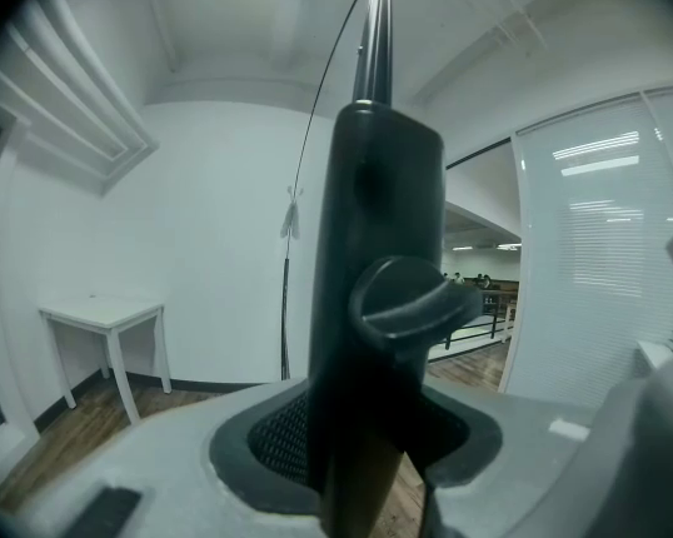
Camera-to-spot at (214, 243) range?
[a] 5.21m
[b] 2.66m
[c] 0.69m
[d] 1.36m
[d]

Depth-wise, the spot at (470, 202) or the spot at (209, 222): which comes first?
[a] the spot at (470, 202)
[b] the spot at (209, 222)
[b]

hey which is further back, the spot at (527, 265) or the spot at (195, 189)
[a] the spot at (527, 265)
[b] the spot at (195, 189)
[b]

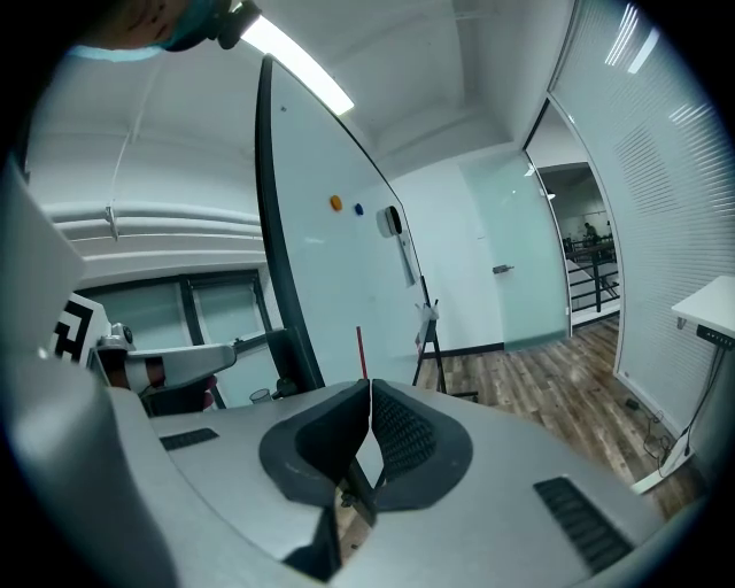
Camera-to-spot at (457, 253) range?
[a] 17.70m
[b] 1.93m
[c] 4.04m
[d] 8.46m
[b]

Depth-wise, the spot at (501, 384) or the spot at (435, 368): which comes first?
[a] the spot at (501, 384)
[b] the spot at (435, 368)
[a]

hey which is further back, the spot at (448, 223) or the spot at (389, 165)
[a] the spot at (389, 165)
[b] the spot at (448, 223)
[a]

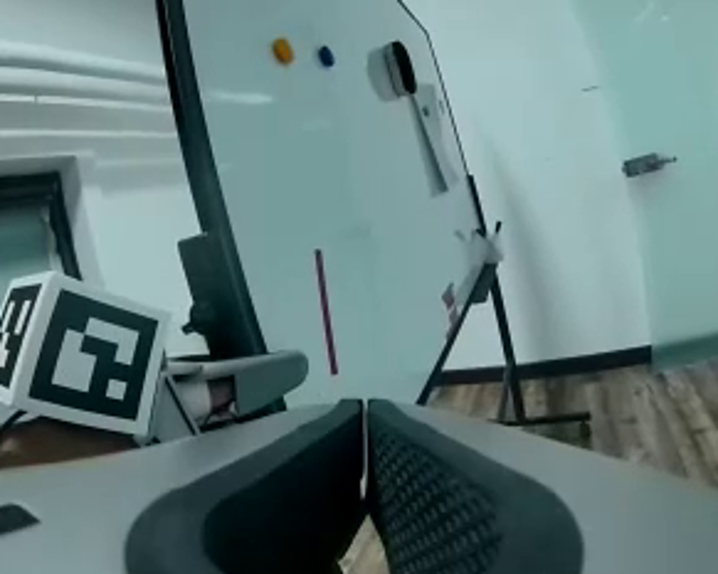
Camera-to-spot at (642, 392) range?
[a] 1.52m
[b] 4.08m
[c] 2.49m
[d] 6.70m
[a]

Depth-wise, the spot at (632, 368) or the spot at (590, 97): which comes first?
[a] the spot at (590, 97)
[b] the spot at (632, 368)
[a]

hey which is further back, the spot at (509, 269) or the spot at (563, 166)
[a] the spot at (563, 166)
[b] the spot at (509, 269)
[b]

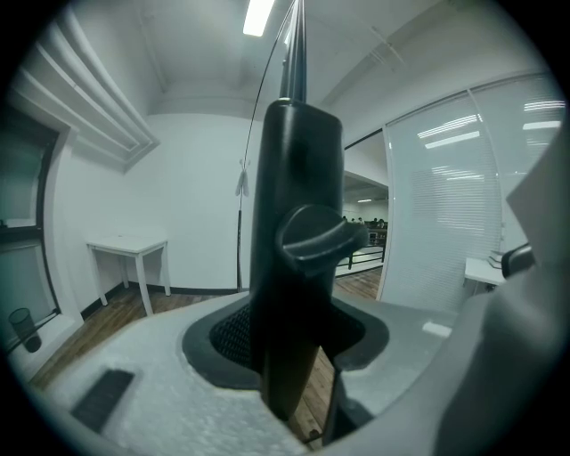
Camera-to-spot at (175, 255) range?
[a] 2.45m
[b] 1.45m
[b]

Depth-wise, the spot at (359, 133) or the spot at (357, 277): which comes first?
[a] the spot at (359, 133)
[b] the spot at (357, 277)
[a]

hey which is further back, the spot at (369, 197) or the spot at (222, 246)
[a] the spot at (369, 197)
[b] the spot at (222, 246)
[a]

